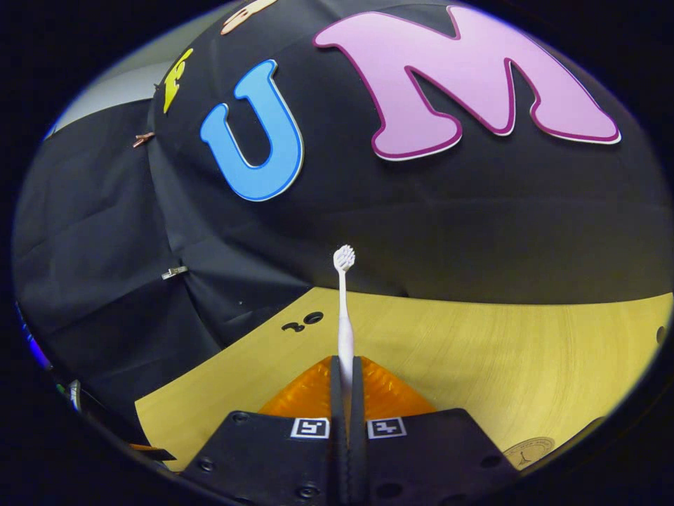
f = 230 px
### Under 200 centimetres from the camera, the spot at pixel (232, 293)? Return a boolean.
true

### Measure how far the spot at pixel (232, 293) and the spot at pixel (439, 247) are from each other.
745 millimetres

